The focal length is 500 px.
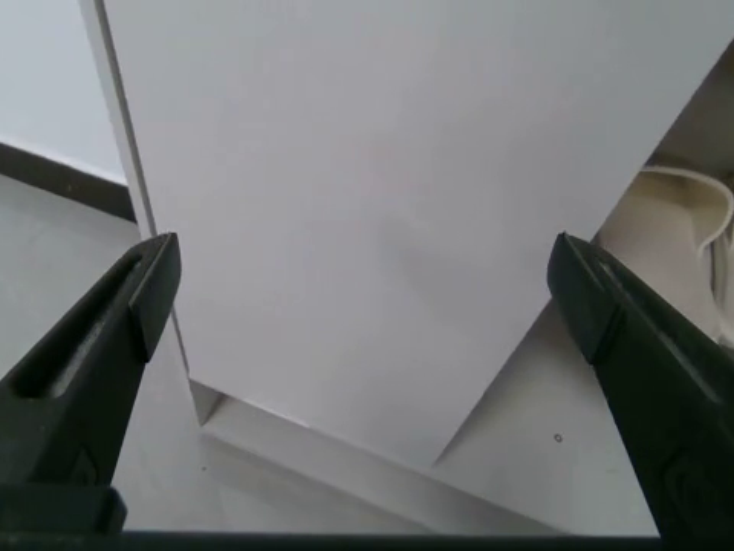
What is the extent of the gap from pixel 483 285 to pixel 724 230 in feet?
0.78

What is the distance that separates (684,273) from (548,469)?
0.25 m

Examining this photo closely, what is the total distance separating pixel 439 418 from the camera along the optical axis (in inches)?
16.85

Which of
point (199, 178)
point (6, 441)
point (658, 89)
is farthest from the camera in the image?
point (199, 178)

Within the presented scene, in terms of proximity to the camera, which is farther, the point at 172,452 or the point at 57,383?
the point at 172,452

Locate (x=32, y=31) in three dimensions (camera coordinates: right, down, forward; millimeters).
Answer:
(-446, -326, 626)

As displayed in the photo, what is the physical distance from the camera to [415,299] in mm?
331

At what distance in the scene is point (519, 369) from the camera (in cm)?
58.2

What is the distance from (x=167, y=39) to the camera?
24.9cm

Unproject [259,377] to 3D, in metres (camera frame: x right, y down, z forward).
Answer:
(-0.104, 0.097, 0.472)

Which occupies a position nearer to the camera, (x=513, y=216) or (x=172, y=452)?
(x=513, y=216)

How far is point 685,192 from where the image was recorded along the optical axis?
42.4 centimetres

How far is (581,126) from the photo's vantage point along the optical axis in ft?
0.74

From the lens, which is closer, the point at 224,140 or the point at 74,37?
the point at 224,140

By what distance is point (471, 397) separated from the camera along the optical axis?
15.34 inches

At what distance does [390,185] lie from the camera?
0.902 feet

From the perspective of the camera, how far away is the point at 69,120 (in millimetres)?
707

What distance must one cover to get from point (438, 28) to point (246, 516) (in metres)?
0.57

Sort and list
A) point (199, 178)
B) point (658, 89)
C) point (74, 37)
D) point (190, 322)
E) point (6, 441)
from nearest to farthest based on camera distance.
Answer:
point (6, 441) < point (658, 89) < point (199, 178) < point (190, 322) < point (74, 37)

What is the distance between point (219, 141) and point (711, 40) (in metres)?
0.23

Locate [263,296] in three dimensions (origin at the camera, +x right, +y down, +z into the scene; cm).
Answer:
(-8.0, 1.6, 37.9)

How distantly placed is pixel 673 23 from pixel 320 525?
57.9cm

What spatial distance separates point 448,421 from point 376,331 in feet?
0.39
